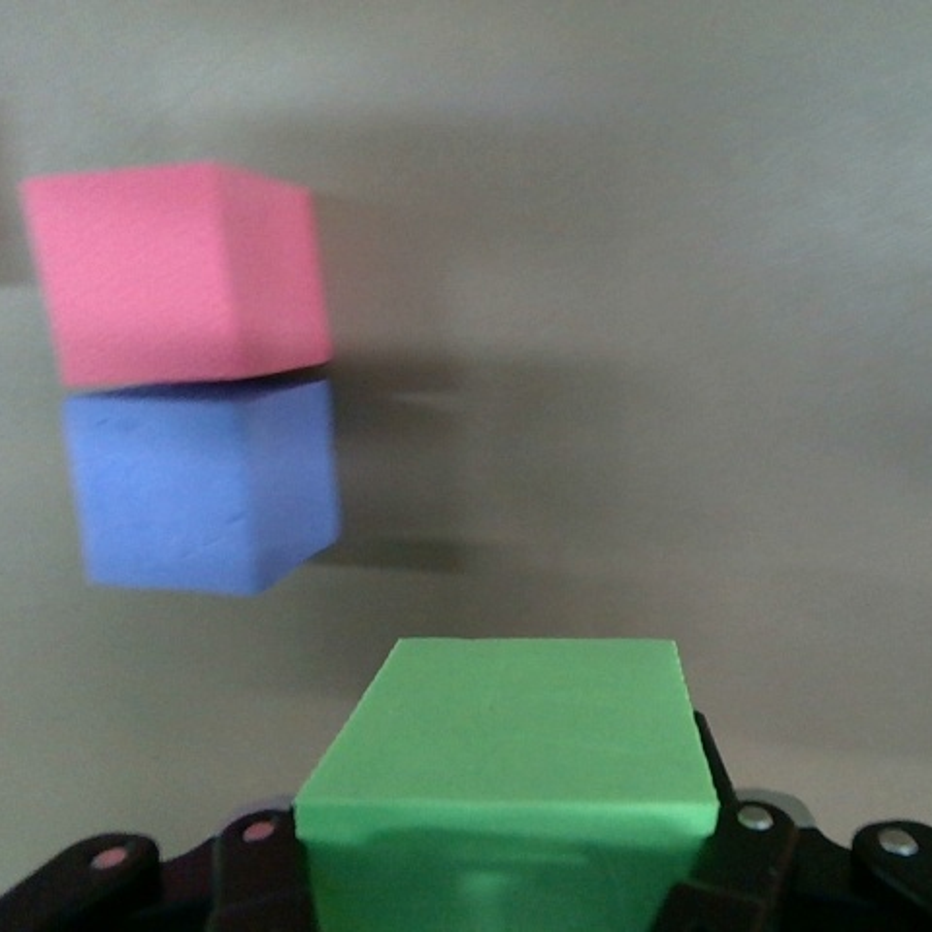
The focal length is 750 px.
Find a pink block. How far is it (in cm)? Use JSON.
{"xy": [179, 270], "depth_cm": 20.6}
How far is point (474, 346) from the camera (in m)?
0.261
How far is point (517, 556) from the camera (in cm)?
27.8
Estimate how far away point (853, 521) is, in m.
0.258
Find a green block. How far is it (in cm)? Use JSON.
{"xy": [507, 785], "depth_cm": 11.1}
